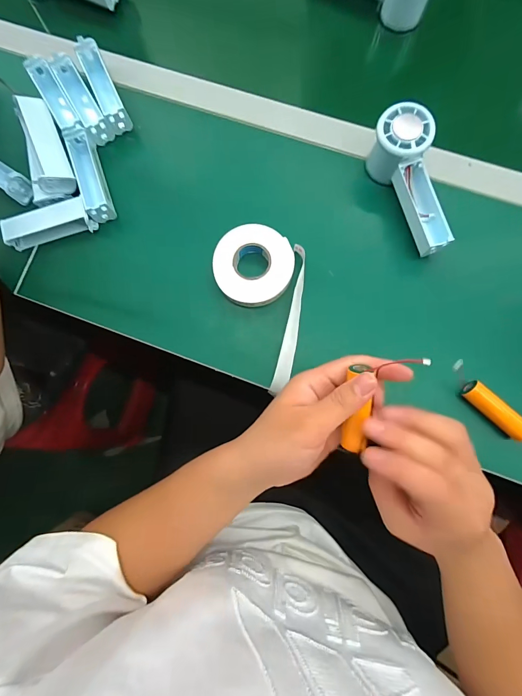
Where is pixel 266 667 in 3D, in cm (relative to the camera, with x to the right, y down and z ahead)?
(0.4, 22.3, 23.0)

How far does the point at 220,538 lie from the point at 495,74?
3.635 feet

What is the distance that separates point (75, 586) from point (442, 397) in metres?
0.406

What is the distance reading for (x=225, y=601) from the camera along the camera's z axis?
0.919ft

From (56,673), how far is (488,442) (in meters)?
0.415

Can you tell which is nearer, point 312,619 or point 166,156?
point 312,619

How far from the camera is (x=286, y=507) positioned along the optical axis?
1.457 ft

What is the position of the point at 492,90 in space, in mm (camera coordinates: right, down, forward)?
(546, -606, 779)

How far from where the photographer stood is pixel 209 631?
245 mm

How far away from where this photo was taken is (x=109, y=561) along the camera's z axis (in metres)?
0.291

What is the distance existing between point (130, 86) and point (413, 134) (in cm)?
35.2

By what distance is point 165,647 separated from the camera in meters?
0.223

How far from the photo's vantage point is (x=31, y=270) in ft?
1.342

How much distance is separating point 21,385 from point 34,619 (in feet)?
1.264

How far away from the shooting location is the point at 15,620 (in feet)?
0.722

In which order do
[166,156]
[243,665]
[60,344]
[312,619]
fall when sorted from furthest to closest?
[60,344], [166,156], [312,619], [243,665]

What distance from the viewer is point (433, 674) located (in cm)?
28.7

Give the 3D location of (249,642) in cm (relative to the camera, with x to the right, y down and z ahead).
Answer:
(-0.9, 21.8, 24.5)

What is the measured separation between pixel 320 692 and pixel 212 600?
0.099m

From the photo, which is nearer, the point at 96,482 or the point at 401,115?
the point at 401,115

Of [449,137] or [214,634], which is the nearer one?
[214,634]

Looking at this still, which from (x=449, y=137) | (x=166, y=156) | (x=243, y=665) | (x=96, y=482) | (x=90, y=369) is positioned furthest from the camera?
(x=96, y=482)

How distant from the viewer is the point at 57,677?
0.183 meters
